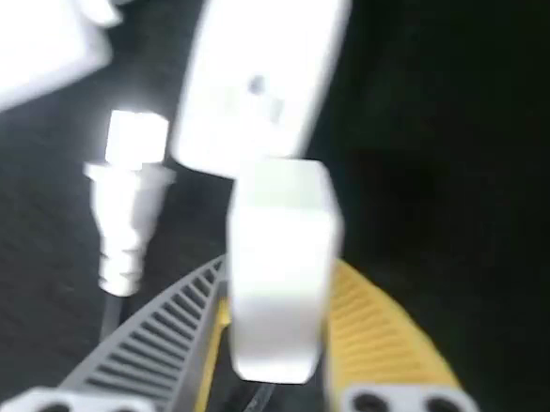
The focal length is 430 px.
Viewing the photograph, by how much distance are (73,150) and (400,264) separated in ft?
0.342

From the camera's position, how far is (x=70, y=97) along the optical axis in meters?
0.127

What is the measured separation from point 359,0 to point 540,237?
7.8 centimetres

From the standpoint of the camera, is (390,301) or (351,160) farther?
(351,160)

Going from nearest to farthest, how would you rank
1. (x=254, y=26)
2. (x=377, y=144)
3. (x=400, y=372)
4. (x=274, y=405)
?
(x=400, y=372), (x=254, y=26), (x=377, y=144), (x=274, y=405)

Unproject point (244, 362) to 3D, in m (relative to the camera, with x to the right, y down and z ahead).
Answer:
(-0.007, 0.036, 0.098)

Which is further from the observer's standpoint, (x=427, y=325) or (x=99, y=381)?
(x=427, y=325)

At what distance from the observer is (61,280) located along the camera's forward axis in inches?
5.64

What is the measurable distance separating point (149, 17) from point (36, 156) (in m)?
0.057

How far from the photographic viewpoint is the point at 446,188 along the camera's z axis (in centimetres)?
11.7

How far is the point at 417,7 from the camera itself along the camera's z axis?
10.8 centimetres

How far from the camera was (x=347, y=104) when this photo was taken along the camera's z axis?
11.6cm

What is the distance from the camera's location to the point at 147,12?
0.388 ft

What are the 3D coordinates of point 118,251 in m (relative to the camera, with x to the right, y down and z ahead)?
(-0.045, 0.013, 0.122)

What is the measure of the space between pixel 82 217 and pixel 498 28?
5.10 inches

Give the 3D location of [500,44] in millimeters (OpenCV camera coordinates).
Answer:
(56, -40, 107)

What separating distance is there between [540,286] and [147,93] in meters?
0.123

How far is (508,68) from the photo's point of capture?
10.8 centimetres

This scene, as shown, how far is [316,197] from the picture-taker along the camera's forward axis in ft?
0.277

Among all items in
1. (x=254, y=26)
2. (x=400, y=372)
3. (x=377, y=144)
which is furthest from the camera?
(x=377, y=144)

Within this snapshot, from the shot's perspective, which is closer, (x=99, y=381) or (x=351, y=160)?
(x=99, y=381)

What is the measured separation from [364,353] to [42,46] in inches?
4.16

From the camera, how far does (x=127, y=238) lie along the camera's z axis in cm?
12.0
